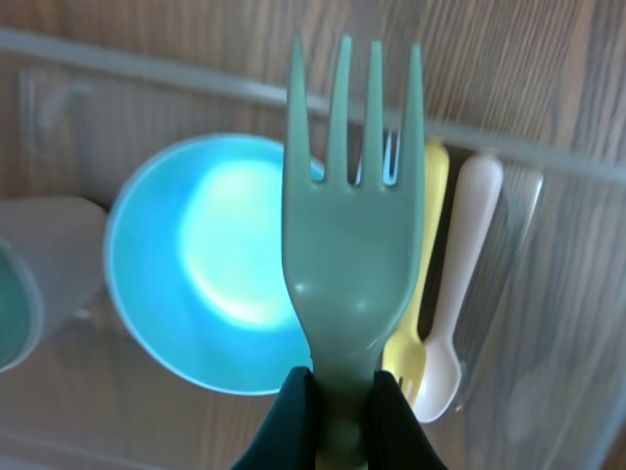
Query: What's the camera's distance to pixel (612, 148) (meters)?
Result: about 0.21 m
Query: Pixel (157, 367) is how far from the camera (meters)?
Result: about 0.30 m
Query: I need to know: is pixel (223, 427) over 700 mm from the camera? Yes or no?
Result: no
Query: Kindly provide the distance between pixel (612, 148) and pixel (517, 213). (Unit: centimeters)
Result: about 6 cm
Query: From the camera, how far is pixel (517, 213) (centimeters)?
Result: about 22 cm
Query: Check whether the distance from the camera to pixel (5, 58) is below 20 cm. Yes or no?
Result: no
